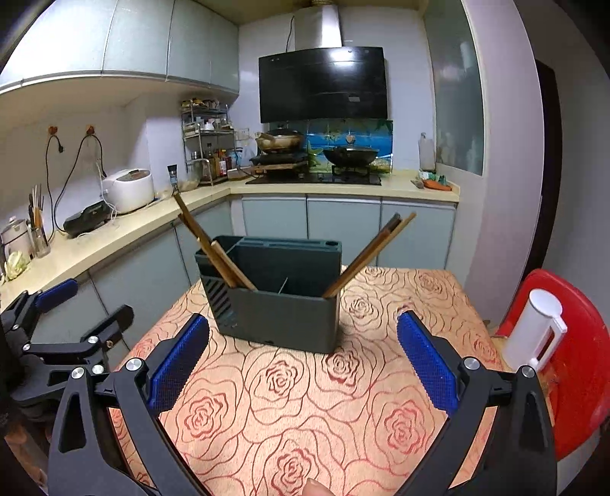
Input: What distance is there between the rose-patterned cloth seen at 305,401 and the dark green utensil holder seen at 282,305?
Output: around 13.8 cm
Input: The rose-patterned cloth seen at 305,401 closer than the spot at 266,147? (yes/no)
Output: yes
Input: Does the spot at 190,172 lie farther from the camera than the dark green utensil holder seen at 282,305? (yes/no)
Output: yes
